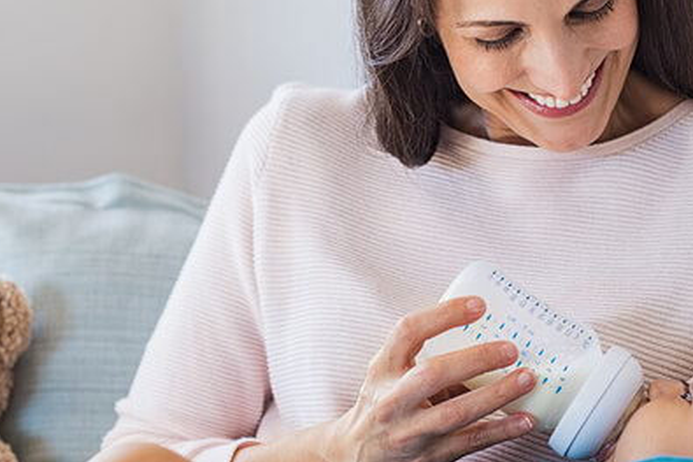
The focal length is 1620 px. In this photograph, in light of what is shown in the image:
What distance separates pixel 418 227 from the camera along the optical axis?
4.54 ft

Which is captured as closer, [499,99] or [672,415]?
[672,415]

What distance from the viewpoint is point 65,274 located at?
1797mm

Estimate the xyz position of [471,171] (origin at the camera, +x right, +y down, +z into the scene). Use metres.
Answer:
(0.11, -0.05, 1.40)

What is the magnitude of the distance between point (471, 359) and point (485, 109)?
353 millimetres

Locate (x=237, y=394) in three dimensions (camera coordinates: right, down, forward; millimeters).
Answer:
(-96, 144, 1427)

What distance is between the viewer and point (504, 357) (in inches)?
45.4

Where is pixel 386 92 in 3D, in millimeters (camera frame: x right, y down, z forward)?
(35, -121, 1418)

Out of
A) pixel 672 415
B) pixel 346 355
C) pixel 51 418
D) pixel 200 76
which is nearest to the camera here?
pixel 672 415

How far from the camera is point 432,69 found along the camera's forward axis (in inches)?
56.5

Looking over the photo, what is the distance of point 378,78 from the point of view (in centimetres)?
142

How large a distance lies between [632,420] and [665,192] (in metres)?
0.26

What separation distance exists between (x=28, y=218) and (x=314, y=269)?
57 centimetres

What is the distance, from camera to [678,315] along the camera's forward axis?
1298mm

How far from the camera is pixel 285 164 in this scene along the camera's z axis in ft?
4.69

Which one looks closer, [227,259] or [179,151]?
[227,259]

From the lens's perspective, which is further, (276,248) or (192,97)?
(192,97)

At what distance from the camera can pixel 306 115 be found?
1460 millimetres

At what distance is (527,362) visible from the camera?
1.17 meters

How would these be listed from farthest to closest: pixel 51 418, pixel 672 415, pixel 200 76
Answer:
pixel 200 76 → pixel 51 418 → pixel 672 415

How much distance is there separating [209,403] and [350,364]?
146 millimetres

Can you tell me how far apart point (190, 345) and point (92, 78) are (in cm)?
155

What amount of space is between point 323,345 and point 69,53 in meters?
1.63
